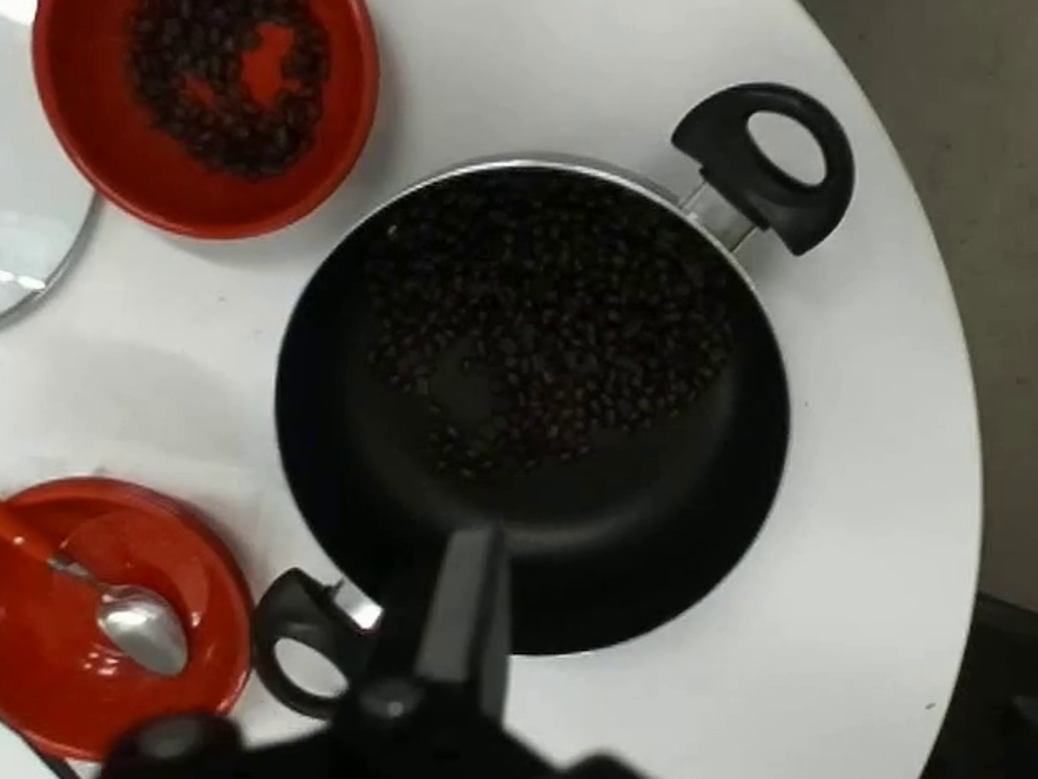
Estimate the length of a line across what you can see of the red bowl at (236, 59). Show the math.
Physical size ≈ 16.0 cm
Edges: (34, 59), (377, 59)
Size in pixels = 377 - 34 = 343 px
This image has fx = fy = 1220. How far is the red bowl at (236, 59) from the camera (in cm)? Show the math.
Depth = focal length · physical size / size in pixels = 1220 · 16.0 / 343 = 56.9 cm
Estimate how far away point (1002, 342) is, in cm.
144.2
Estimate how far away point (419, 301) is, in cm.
63.7
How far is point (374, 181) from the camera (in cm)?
63.1
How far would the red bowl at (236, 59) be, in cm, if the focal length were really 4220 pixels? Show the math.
Depth = focal length · physical size / size in pixels = 4220 · 16.0 / 343 = 196.9 cm
